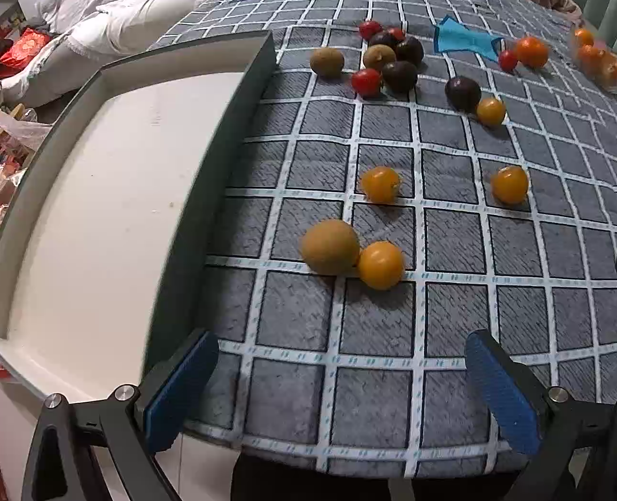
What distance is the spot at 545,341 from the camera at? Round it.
roughly 11 cm
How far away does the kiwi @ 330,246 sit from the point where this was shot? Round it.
roughly 13 cm
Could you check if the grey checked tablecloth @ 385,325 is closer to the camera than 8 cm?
nope
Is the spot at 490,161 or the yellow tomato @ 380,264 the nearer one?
the yellow tomato @ 380,264
